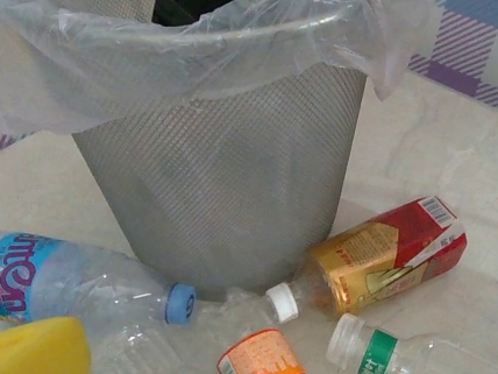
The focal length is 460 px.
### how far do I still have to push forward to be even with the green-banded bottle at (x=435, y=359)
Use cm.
about 20.6 cm

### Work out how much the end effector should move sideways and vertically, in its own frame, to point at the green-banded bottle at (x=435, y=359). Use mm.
right 104 mm, then down 241 mm

